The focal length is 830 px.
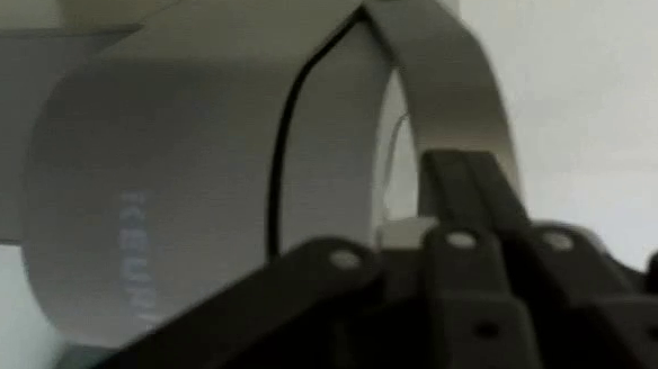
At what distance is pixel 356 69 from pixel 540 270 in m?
0.14

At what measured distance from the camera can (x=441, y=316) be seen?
0.10 m

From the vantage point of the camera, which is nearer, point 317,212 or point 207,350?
point 207,350

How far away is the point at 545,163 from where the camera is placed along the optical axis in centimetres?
79.9

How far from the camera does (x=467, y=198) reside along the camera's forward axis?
0.15 metres

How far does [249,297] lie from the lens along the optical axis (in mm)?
112

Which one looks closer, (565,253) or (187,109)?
(565,253)

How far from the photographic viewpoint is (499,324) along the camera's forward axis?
0.331 ft

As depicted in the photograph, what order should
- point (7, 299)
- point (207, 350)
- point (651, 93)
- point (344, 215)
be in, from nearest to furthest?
point (207, 350) → point (344, 215) → point (7, 299) → point (651, 93)

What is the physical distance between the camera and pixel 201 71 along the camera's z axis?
0.871 ft

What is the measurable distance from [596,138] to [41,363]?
51.7 cm

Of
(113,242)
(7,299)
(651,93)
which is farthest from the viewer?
(651,93)

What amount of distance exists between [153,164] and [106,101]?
0.03 m

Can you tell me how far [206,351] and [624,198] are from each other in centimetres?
74.8

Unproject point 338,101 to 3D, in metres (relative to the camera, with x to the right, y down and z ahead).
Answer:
(0.003, -0.025, 0.246)

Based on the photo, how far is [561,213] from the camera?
0.81 m

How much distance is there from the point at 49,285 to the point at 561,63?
23.05 inches

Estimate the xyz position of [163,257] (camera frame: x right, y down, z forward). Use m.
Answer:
(-0.051, 0.022, 0.258)

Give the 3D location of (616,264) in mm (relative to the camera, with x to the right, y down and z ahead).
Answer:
(43, 12, 127)

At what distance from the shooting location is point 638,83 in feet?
2.44

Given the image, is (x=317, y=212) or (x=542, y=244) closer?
(x=542, y=244)

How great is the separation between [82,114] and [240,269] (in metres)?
0.07

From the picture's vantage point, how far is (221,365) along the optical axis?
0.10 m
